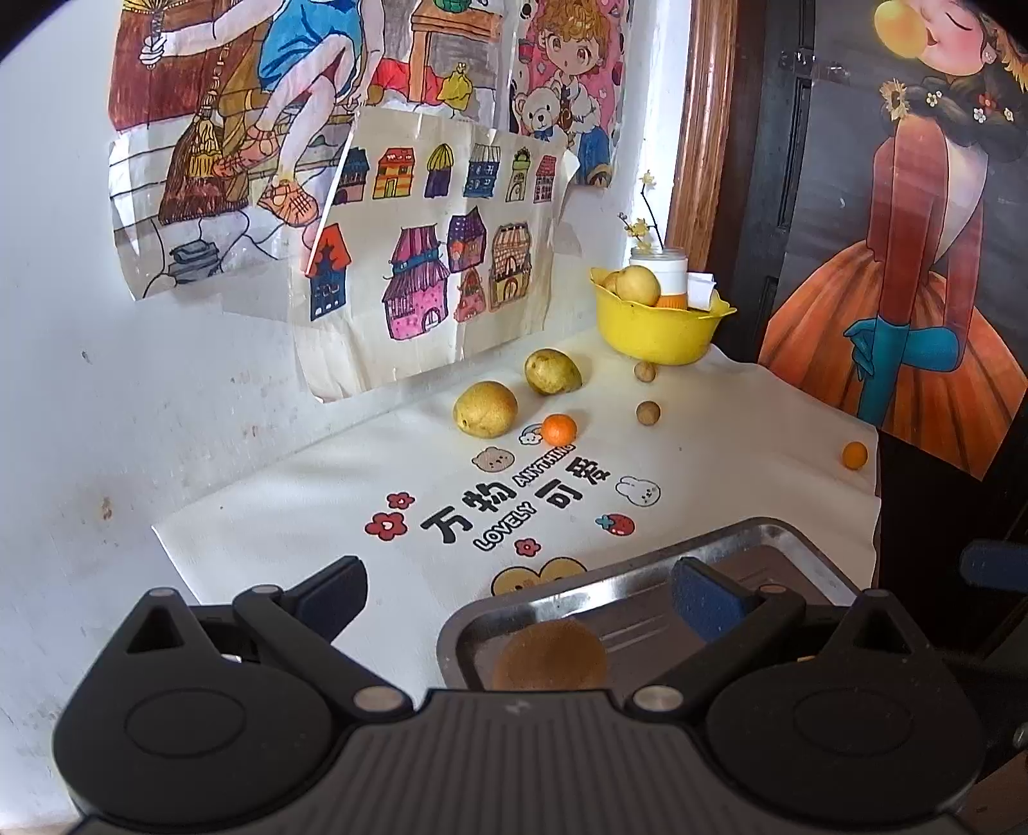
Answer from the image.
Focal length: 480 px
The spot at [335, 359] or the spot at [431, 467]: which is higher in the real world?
the spot at [335, 359]
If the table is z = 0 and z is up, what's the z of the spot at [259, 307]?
5.7 inches
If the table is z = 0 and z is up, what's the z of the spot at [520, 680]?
1.6 inches
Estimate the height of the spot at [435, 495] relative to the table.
0.0 inches
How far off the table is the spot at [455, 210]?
7.9 inches
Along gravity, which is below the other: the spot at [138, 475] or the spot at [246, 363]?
the spot at [138, 475]
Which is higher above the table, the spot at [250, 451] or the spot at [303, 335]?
the spot at [303, 335]
